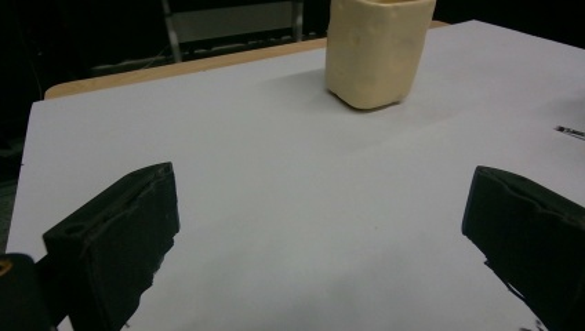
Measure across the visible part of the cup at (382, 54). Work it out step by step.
Physical size ≈ 9.7 cm
Endpoints: (327, 54), (420, 54)
Apparent size = 420 - 327 = 93 px
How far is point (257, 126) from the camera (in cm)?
31.0
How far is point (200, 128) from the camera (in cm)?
30.6
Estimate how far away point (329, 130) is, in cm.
30.7
